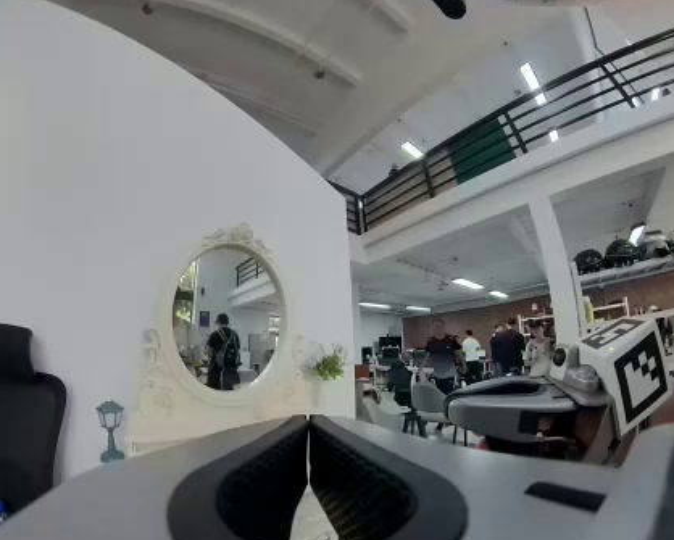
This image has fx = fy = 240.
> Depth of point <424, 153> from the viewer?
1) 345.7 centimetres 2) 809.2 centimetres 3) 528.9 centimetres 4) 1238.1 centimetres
1)
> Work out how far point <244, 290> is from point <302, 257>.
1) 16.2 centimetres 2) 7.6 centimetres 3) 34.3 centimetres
3)
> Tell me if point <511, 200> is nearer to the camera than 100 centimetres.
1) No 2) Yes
1)
